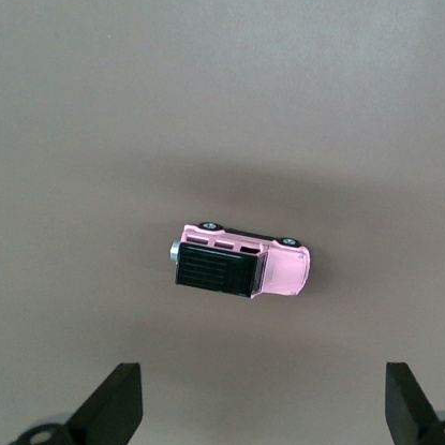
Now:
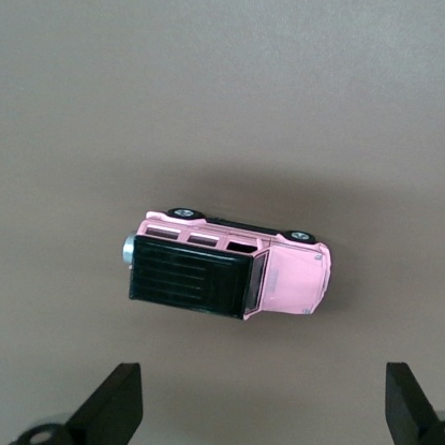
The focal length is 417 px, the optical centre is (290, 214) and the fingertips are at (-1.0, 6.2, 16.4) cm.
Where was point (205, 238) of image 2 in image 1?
[225, 244]
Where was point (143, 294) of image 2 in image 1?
[185, 281]
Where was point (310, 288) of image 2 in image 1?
[296, 277]
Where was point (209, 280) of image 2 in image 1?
[228, 271]
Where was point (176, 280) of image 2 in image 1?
[207, 271]
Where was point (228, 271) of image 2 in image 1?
[241, 266]
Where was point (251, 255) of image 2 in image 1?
[256, 255]
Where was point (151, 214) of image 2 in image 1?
[188, 227]
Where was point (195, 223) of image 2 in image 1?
[218, 233]
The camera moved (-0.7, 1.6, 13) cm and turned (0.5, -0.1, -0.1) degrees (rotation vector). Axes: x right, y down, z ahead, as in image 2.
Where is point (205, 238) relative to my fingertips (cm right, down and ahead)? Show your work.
Match in image 1: (225, 244)
Lens distortion: small
Corrected for the turn = (225, 244) rotated by (-0.5, 0.1, 0.1) degrees = (226, 248)
Shift in x = 226 − 205 = 21 px
Pixels from centre = 226 − 290 = -64 px
Depth = (focal length × move right − pixels from centre × move ahead) ÷ shift = (417 × (-0.7) − (-64) × 13) ÷ 21 = (-291.9 − (-832)) ÷ 21 = 540.1 ÷ 21 = 25.7 cm
Right of the camera = (x − centre x) × depth ÷ focal length = (205 − 290) × 25.7 ÷ 417 = -5.2 cm
Down from the camera = (y − centre y) × depth ÷ focal length = (238 − 214) × 25.7 ÷ 417 = 1.5 cm
From the fingertips = (right, down, depth) − fingertips = (-5.2, 1.5, 25.7) − (-1.0, 6.2, 16.4) = (-4.2, -4.7, 9.3) cm
Between the fingers? no
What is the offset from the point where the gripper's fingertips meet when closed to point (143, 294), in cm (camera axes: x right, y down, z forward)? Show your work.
Match in image 1: (185, 281)
Lens distortion: small
Corrected for the turn = (185, 281) rotated by (-0.5, 0.1, 0.1) degrees = (186, 285)
Shift in x = 186 − 143 = 43 px
Pixels from centre = 186 − 290 = -104 px
Depth = (focal length × move right − pixels from centre × move ahead) ÷ shift = (417 × (-0.7) − (-104) × 13) ÷ 43 = (-291.9 − (-1352)) ÷ 43 = 1060.1 ÷ 43 = 24.7 cm
Right of the camera = (x − centre x) × depth ÷ focal length = (143 − 290) × 24.7 ÷ 417 = -8.7 cm
Down from the camera = (y − centre y) × depth ÷ focal length = (294 − 214) × 24.7 ÷ 417 = 4.7 cm
From the fingertips = (right, down, depth) − fingertips = (-8.7, 4.7, 24.7) − (-1.0, 6.2, 16.4) = (-7.7, -1.5, 8.3) cm
Between the fingers? no
